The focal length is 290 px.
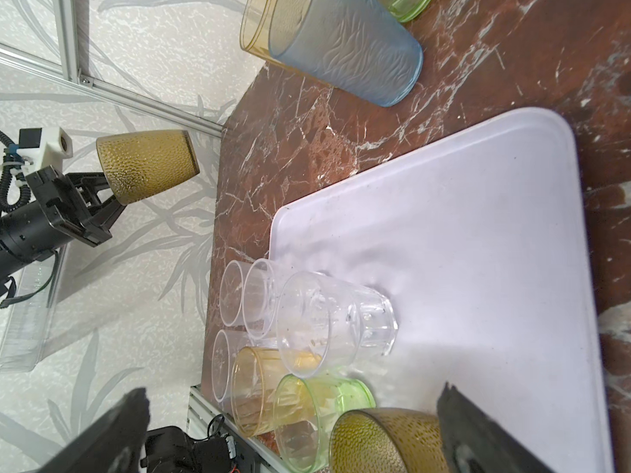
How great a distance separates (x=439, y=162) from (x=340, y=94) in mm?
203

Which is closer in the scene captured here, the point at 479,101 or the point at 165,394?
the point at 479,101

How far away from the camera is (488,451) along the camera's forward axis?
74 mm

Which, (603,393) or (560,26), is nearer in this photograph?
(603,393)

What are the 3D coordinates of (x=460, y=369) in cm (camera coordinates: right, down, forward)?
(10.9, 9.5, 23.4)

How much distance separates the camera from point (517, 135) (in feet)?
0.74

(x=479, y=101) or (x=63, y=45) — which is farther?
(x=63, y=45)

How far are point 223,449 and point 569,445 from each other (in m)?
0.48

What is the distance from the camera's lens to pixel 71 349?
0.63m

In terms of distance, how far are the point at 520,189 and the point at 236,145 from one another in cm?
65.7

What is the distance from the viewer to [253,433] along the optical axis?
11.46 inches

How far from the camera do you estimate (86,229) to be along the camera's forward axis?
33.0 centimetres

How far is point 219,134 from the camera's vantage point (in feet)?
3.04

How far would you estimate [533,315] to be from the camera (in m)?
0.20

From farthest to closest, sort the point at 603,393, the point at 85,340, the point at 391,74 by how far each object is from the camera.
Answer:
the point at 85,340 > the point at 391,74 > the point at 603,393

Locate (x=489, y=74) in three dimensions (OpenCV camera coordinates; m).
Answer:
(0.141, -0.124, 0.252)

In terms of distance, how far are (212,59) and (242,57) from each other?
0.243 feet

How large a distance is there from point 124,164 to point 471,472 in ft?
1.22

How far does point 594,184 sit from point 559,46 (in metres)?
0.10

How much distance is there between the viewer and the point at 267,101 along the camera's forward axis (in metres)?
0.62

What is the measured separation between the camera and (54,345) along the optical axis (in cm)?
61.2

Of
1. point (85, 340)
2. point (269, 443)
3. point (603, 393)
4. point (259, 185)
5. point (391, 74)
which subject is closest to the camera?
point (603, 393)

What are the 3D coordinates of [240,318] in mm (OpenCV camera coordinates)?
(-98, 99, 368)
